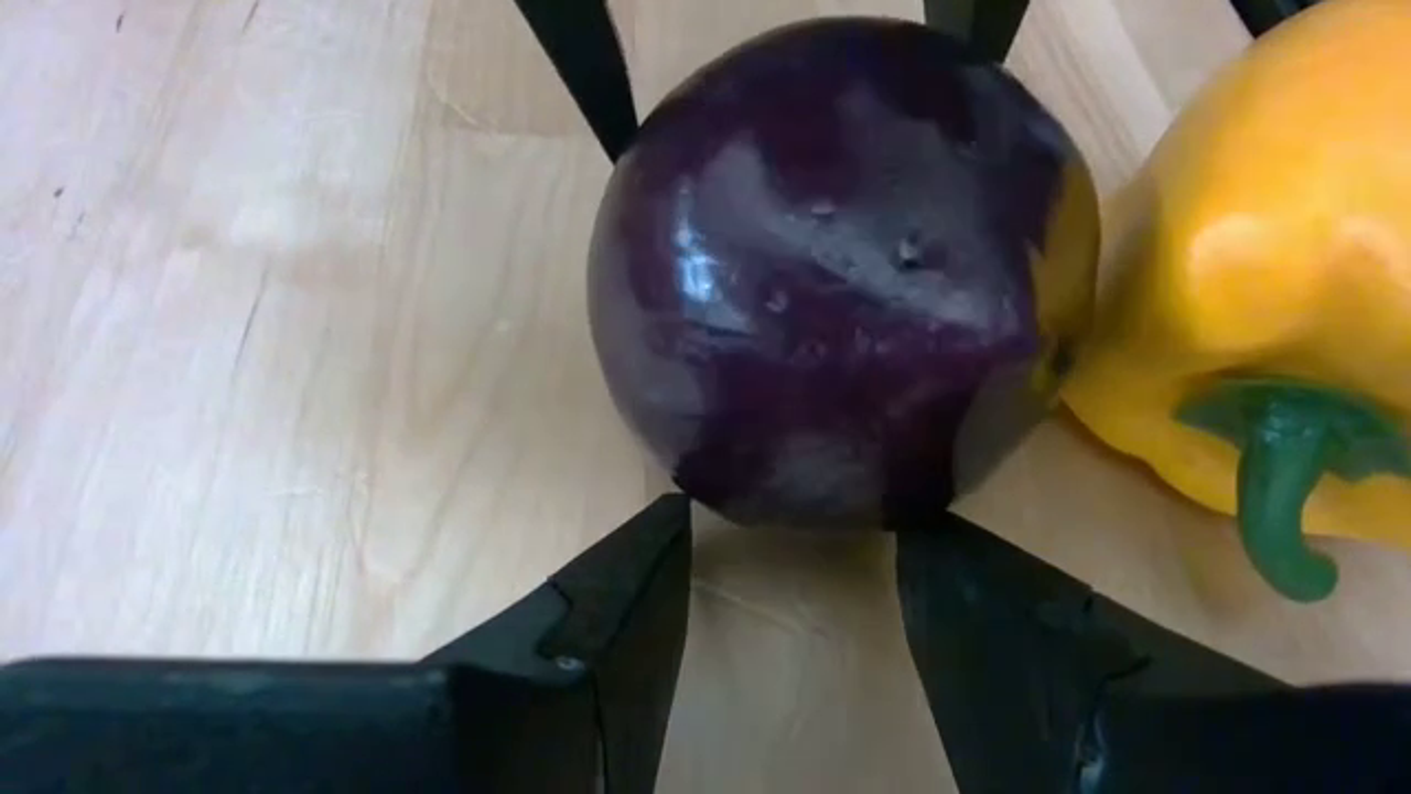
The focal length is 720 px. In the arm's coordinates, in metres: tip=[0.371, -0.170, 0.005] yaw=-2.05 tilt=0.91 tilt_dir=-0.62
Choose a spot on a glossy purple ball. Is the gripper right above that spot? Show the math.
Glossy purple ball: at (834, 263)
Where the gripper would land: (777, 529)
Error right in the picture: about -0.007 m, ignoring height (the point only appears right of the landing spot because of the viewpoint)
Error up in the picture: about 0.004 m
Picture right, in the arm's axes = (cos(yaw), sin(yaw)) = (cos(-2.05), sin(-2.05)) = (-0.461, -0.887)
Picture up, in the arm's axes = (-sin(yaw), cos(yaw)) = (0.887, -0.461)
Move = error right * picture right + error up * picture up = -0.007 * (-0.461, -0.887) + 0.004 * (0.887, -0.461) = (0.007, 0.004) m
Target = tip + move = (0.371, -0.170) + (0.007, 0.004) = (0.378, -0.166) m
Length of the move = sqrt(0.007^2 + 0.004^2) = 0.008 m
Lined up (within 0.02 m)? 0.008 < 0.02, so yes
